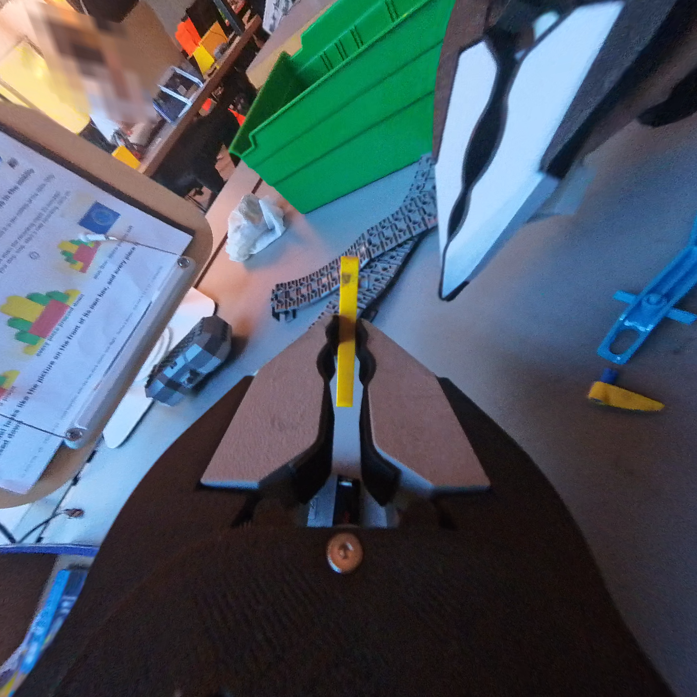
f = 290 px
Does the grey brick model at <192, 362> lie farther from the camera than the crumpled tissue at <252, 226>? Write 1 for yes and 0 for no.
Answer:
0
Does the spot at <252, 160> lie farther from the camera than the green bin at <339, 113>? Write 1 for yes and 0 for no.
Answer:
1
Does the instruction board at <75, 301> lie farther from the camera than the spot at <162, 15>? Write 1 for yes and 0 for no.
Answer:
0
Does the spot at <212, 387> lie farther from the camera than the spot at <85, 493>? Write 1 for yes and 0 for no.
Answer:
0
